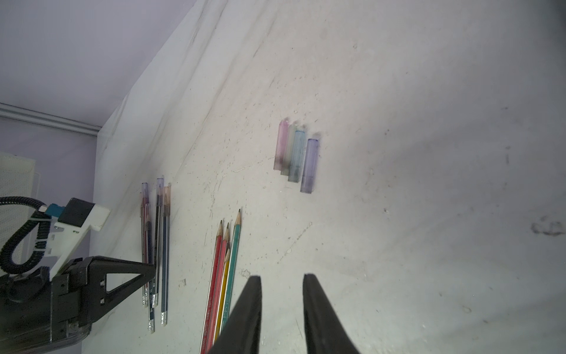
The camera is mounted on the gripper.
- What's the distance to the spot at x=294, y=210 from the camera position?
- 19.2 centimetres
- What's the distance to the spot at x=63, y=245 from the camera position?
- 25.2 centimetres
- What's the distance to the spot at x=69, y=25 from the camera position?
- 40.5 centimetres
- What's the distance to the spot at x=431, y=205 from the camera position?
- 13.1 centimetres
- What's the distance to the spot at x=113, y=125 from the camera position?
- 59.5 centimetres
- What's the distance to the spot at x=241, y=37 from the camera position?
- 27.0 centimetres
